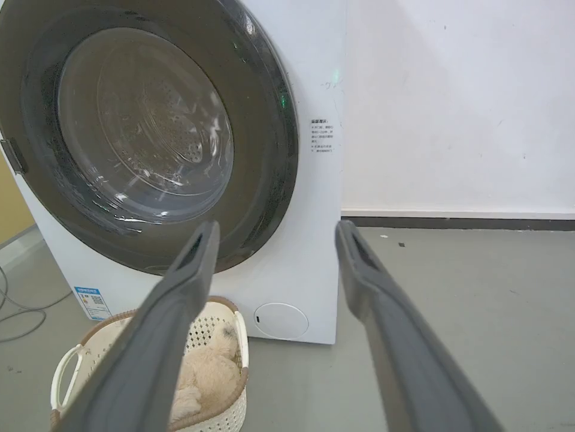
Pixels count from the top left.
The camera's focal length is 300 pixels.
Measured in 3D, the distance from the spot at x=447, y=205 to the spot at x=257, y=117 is 84.2 cm.
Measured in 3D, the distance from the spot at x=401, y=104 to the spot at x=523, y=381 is 71.9 cm.
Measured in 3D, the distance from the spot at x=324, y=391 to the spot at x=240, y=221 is 39.1 cm.
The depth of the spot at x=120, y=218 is 52.4 cm.
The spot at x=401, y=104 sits 85.9 cm from the camera.
